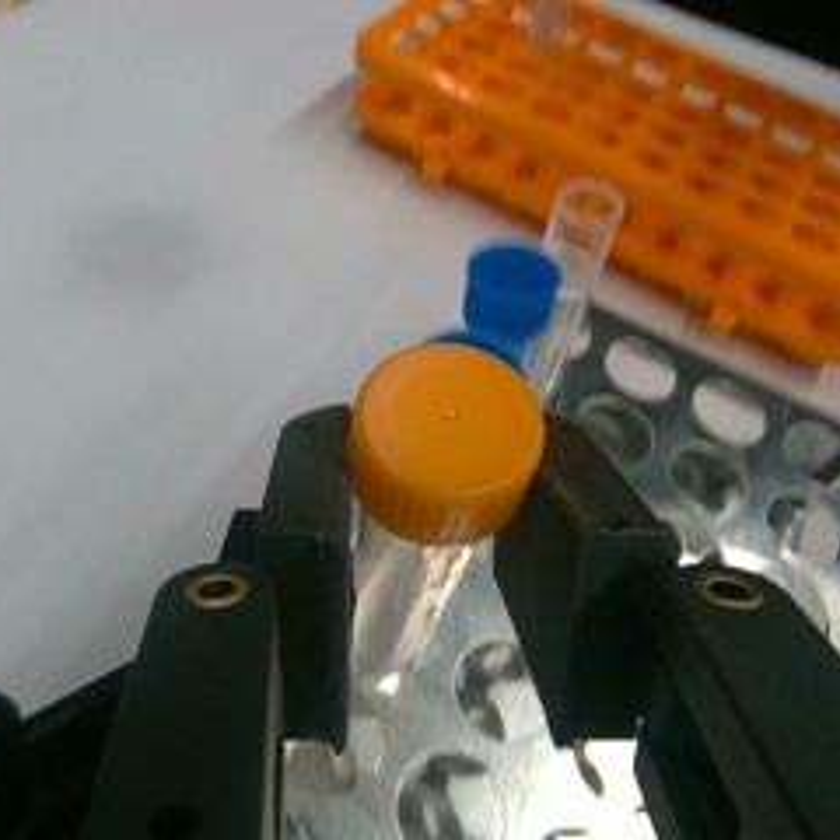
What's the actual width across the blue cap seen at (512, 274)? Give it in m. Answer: ~0.015 metres
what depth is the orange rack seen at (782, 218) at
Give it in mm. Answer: ~288 millimetres
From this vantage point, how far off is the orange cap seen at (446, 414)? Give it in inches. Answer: ~3.4 inches
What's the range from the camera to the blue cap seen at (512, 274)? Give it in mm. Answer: ~132 millimetres
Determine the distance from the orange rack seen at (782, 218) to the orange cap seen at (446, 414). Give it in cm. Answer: ~26.4 centimetres
